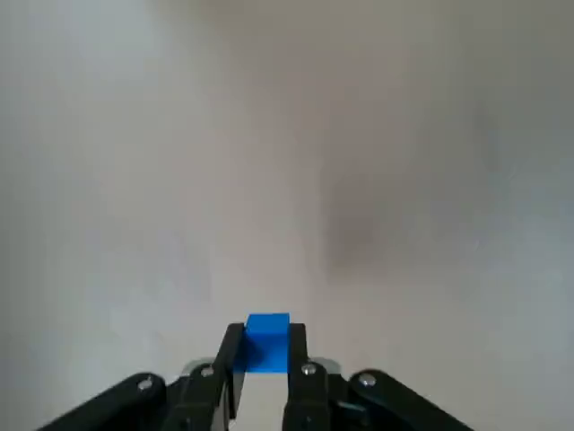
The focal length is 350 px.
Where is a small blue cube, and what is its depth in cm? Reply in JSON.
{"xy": [266, 329], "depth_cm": 14.0}
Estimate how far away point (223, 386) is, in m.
0.106
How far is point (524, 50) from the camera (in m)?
0.234
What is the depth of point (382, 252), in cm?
24.6
